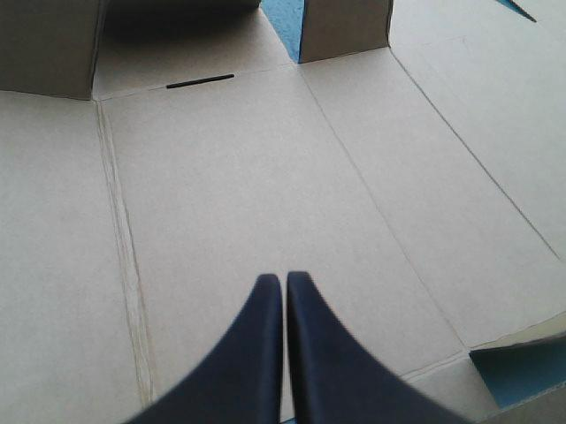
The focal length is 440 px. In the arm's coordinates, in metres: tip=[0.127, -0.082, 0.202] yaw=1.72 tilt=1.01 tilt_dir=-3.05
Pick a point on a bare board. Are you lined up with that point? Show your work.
Bare board: at (231, 177)
Where the gripper would land if it went straight down: (259, 410)
Error right in the picture ≈ -0.024 m
Error up in the picture ≈ 0.157 m
Picture right, in the arm's axes = (cos(yaw), sin(yaw)) = (cos(1.72), sin(1.72)) = (-0.149, 0.989)
Picture up, in the arm's axes = (-sin(yaw), cos(yaw)) = (-0.989, -0.149)
Move = error right × picture right + error up × picture up = -0.024 × (-0.149, 0.989) + 0.157 × (-0.989, -0.149) = (-0.152, -0.047) m
New position = tip + move = (0.127, -0.082) + (-0.152, -0.047) = (-0.025, -0.129) m
Distance to move = √((-0.152)² + (-0.047)²) = 0.159 m
Lined up (within 0.02 m)? 0.159 ≥ 0.02, so no
